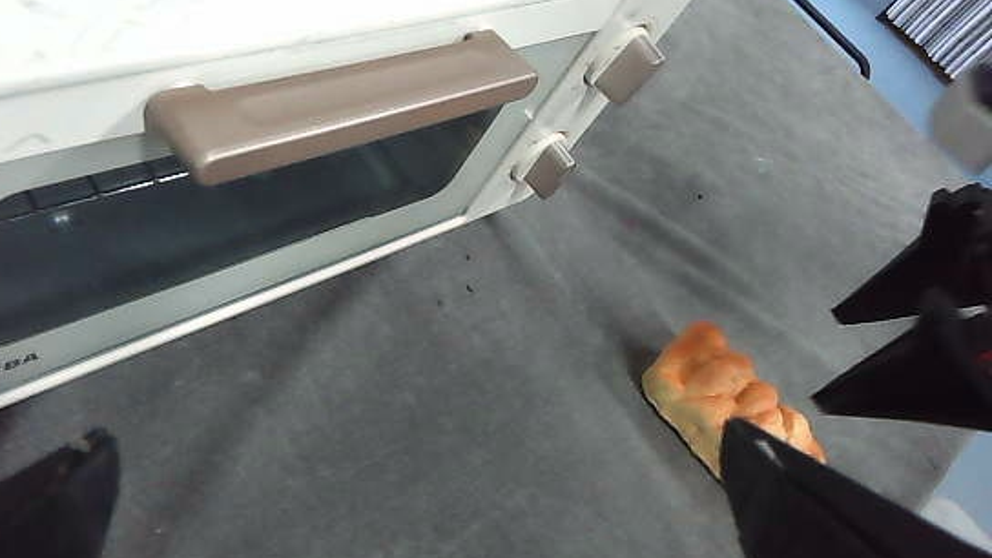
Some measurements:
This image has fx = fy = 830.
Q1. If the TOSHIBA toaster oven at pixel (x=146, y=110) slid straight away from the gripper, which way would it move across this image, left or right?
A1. Left

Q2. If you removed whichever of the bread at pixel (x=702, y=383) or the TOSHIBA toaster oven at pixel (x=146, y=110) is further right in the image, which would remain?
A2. The TOSHIBA toaster oven

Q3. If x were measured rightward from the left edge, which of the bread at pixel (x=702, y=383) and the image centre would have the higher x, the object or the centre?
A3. The object

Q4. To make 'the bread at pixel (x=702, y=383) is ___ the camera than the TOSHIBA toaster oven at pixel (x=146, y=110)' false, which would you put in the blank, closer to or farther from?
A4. Closer to

